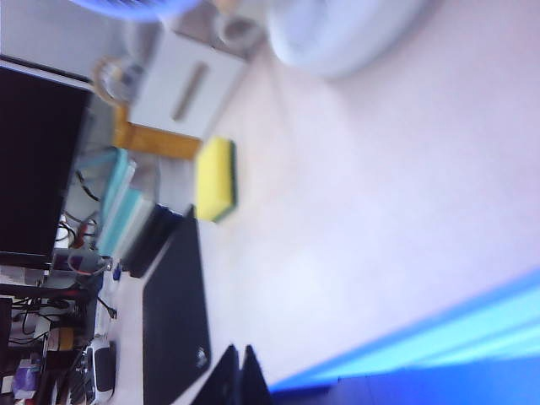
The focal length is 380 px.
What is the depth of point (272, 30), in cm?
37.3
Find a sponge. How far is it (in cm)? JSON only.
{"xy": [214, 164], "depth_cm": 52.1}
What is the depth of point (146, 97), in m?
0.56
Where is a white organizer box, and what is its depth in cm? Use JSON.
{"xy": [190, 80], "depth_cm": 55.4}
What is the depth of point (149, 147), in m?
0.65
